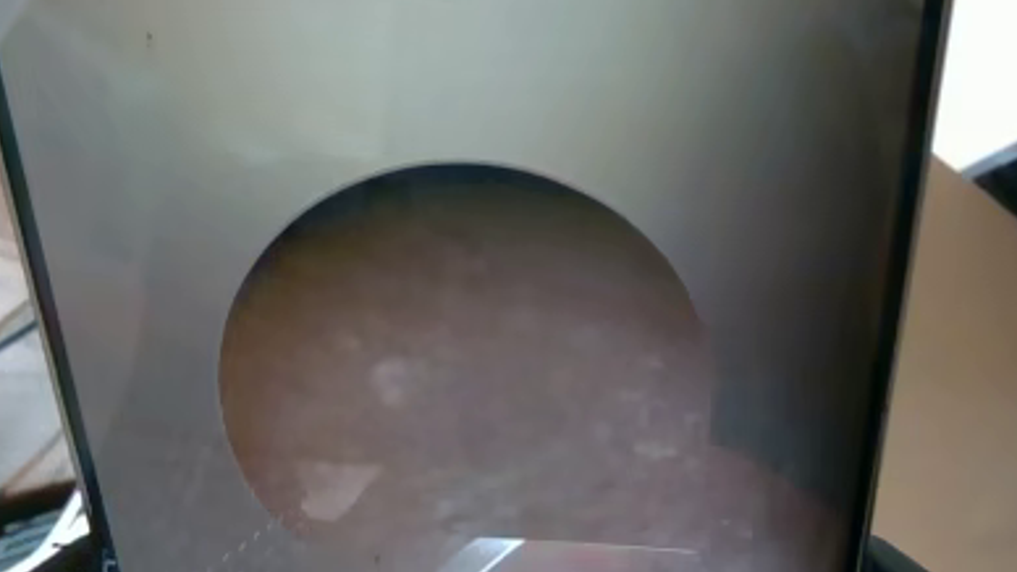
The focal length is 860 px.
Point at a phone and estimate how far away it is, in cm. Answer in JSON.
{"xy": [462, 82], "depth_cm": 7.2}
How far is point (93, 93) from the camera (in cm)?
7.2
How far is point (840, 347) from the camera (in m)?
0.080
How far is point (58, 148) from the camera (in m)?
0.074
